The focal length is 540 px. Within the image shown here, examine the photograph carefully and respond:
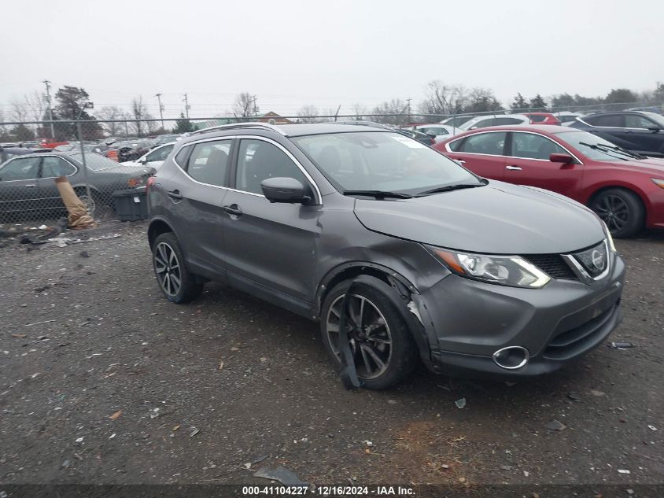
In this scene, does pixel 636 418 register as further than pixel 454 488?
Yes

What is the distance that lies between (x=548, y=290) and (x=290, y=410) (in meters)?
1.75

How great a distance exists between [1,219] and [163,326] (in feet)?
23.6

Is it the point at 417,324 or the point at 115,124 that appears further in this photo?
the point at 115,124

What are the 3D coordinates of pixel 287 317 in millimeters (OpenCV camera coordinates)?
(-420, 646, 5059)

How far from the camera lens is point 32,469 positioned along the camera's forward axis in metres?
3.04

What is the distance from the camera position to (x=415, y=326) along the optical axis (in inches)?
125

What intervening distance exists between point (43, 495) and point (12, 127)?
10.3 metres

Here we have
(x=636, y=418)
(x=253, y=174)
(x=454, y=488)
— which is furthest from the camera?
(x=253, y=174)

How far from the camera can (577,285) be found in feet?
10.3

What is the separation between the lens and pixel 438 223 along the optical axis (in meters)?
3.27

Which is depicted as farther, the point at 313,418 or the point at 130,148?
the point at 130,148

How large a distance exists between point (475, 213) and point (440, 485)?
5.36 ft

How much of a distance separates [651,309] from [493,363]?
2.58 m

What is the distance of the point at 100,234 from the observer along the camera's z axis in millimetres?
9644

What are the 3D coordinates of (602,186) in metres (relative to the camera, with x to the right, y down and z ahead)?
(3.63, -0.84, 7.20)

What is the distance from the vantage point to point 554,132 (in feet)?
25.8

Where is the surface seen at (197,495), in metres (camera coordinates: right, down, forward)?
(-0.69, 1.27, 2.75)

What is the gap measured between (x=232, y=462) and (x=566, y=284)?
2.15 meters

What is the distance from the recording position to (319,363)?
407cm

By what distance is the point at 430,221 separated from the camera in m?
3.30

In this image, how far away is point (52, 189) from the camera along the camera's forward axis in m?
10.4

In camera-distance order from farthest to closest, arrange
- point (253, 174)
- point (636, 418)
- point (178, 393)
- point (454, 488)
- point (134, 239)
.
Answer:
point (134, 239) → point (253, 174) → point (178, 393) → point (636, 418) → point (454, 488)
